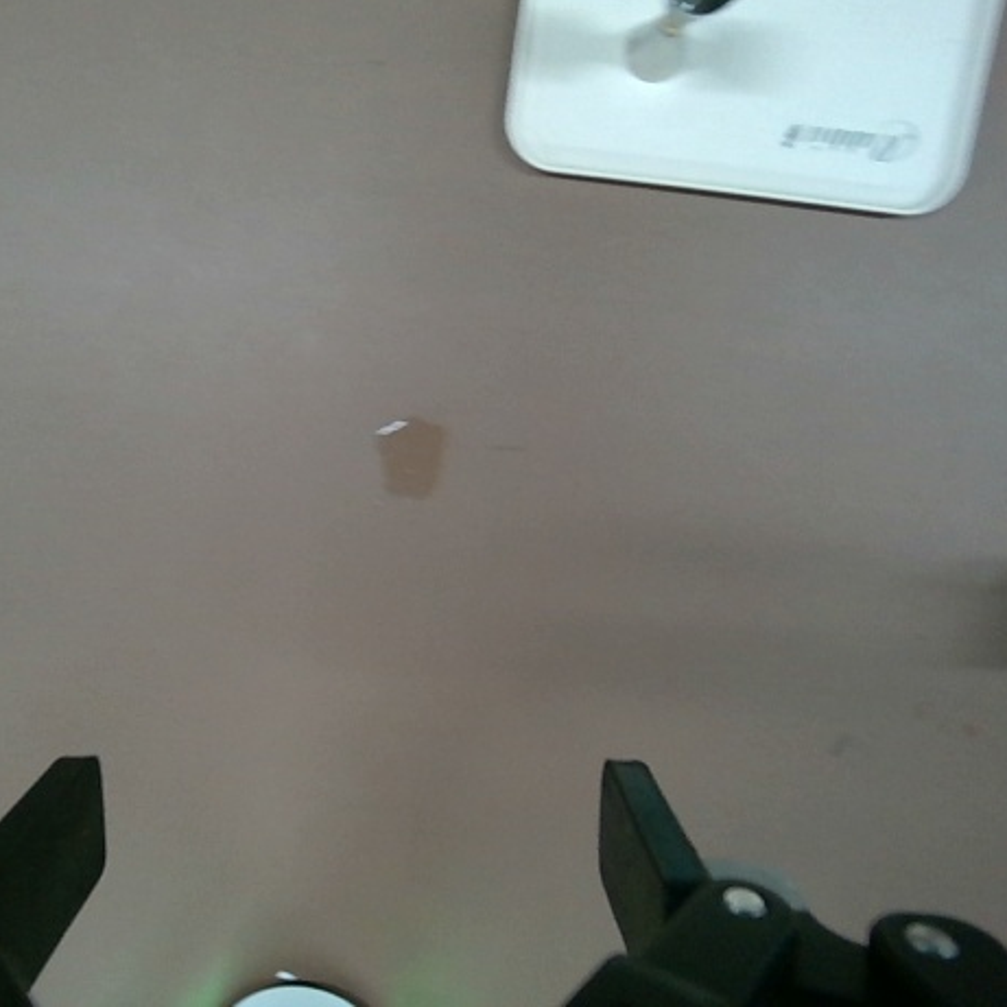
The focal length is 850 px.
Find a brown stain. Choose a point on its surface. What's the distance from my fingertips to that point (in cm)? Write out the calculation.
Where the fingertips would meet: pixel (351, 812), depth ≈ 16.4 cm
Brown stain: pixel (409, 444), depth ≈ 61.8 cm
Forward = object depth - fingertip depth = 61.8 - 16.4 = 45.4 cm
Right of the fingertips ≈ 1.4 cm
Down from the fingertips ≈ -9.7 cm
Straight-line distance = √(forward² + right² + down²) = √(45.4² + 1.4² + (-9.7)²) = 46.4 cm
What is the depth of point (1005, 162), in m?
0.57
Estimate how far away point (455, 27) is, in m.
0.58
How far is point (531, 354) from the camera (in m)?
0.61
